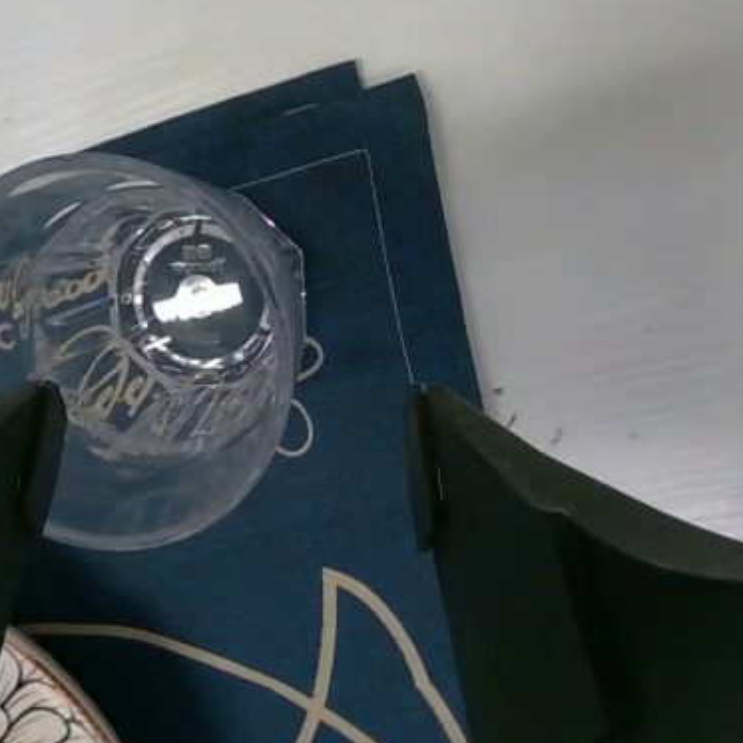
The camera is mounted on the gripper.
[request] How big is the gap between the gripper tips and the plate at (x=46, y=736) in inches? A rough figure will do.
[reply] 8 inches.
